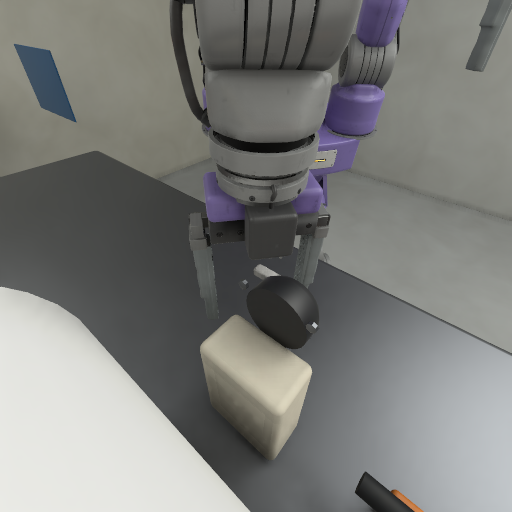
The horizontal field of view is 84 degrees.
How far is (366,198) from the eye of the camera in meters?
2.214

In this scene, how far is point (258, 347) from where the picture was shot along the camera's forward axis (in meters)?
0.217

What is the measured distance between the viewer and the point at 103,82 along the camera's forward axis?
5.935 ft

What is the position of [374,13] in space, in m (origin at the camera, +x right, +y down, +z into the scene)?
(0.259, -0.530, 0.620)

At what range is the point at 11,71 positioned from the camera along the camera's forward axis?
1.469m

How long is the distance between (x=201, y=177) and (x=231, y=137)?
2.420m

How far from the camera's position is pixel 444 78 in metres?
1.850

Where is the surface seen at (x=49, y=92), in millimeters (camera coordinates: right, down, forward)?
(-888, -703, 1220)

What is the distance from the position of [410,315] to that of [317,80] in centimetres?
33.9

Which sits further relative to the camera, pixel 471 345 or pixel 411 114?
pixel 411 114

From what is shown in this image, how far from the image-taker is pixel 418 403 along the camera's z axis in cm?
29.4

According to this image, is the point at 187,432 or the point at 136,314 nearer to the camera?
the point at 187,432

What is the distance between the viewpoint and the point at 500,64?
5.450 feet

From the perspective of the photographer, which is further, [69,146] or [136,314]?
[69,146]

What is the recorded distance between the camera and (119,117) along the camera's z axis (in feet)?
6.474

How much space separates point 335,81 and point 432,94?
0.729m

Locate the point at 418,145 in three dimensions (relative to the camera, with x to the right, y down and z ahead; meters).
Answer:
(1.220, -0.830, 2.131)

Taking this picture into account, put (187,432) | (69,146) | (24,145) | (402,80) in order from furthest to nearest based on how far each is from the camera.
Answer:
(402,80), (69,146), (24,145), (187,432)

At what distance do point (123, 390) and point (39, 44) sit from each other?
2.115m

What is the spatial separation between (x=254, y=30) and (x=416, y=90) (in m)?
2.410

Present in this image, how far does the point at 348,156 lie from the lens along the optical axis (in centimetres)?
83.3

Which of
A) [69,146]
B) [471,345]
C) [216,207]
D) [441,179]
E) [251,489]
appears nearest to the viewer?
[216,207]

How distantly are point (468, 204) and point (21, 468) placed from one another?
2655 millimetres
